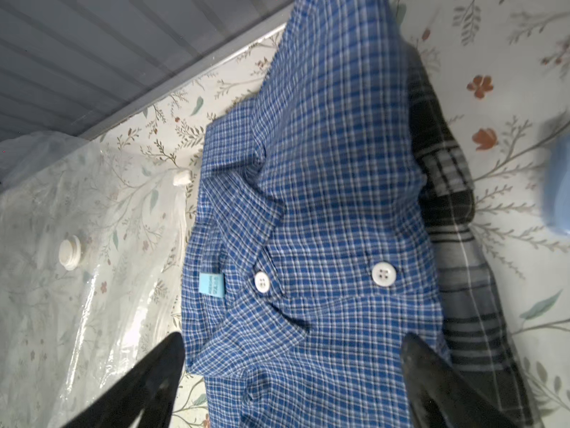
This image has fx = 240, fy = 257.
nearer the camera, the surface at x=418, y=171 or the surface at x=529, y=117	the surface at x=418, y=171
viewer distance to the surface at x=354, y=392	6.2 in
distance from the surface at x=543, y=41 to the surface at x=343, y=397	10.9 in
estimated 3D distance, the surface at x=354, y=392 to the surface at x=529, y=162	7.6 in
camera-to-surface at x=343, y=397 distance	6.4 in
camera-to-surface at x=229, y=244 distance	7.4 in
the surface at x=529, y=162 distance to camera	6.4 in
the surface at x=543, y=41 camera range	6.5 in
